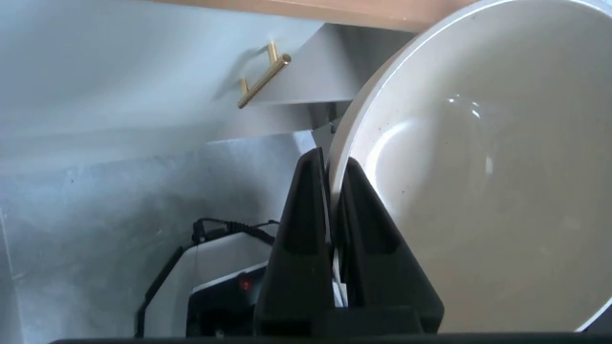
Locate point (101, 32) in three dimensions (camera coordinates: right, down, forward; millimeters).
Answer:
(-131, -93, 201)

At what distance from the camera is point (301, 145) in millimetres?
1082

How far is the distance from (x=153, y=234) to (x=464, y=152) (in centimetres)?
86.1

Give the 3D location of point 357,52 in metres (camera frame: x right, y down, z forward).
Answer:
(0.128, -0.296, 0.751)

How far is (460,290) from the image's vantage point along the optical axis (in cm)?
15.6

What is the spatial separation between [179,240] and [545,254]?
0.882m

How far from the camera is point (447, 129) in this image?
168 mm

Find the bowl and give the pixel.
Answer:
(488, 163)

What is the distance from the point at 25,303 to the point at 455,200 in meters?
0.954

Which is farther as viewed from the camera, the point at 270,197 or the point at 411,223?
the point at 270,197

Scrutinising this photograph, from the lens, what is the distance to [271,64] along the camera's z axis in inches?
13.02

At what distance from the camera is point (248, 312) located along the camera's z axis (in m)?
0.755

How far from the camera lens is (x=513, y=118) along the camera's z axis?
0.159m

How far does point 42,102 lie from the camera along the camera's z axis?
0.280 metres

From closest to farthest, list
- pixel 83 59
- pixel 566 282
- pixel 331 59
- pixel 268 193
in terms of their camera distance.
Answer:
pixel 566 282 → pixel 83 59 → pixel 331 59 → pixel 268 193

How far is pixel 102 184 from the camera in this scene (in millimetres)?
791

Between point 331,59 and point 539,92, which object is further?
point 331,59

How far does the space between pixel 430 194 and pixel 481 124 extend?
4.6 cm
